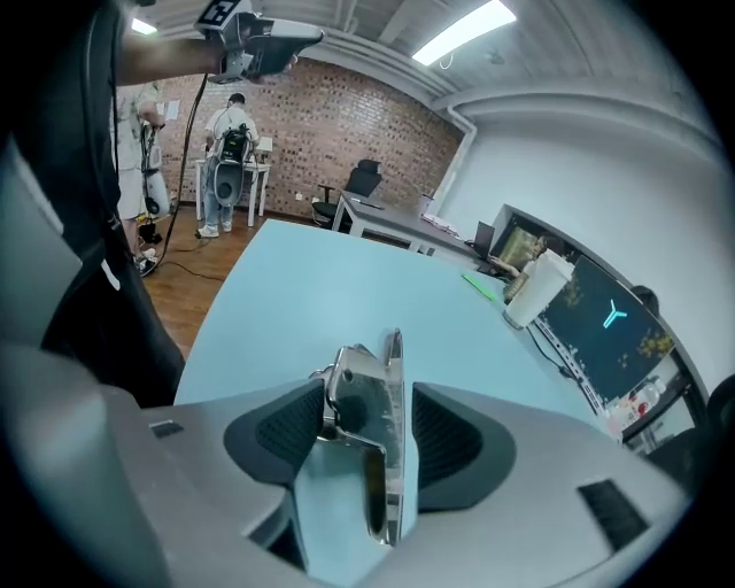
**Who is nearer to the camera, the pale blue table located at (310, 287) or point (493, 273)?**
the pale blue table located at (310, 287)

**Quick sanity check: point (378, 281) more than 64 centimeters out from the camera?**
no

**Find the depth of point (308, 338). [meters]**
0.160 meters

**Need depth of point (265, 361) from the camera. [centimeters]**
12.7 centimeters

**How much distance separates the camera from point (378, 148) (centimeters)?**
196.5 centimeters

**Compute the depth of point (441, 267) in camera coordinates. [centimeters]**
45.8 centimeters

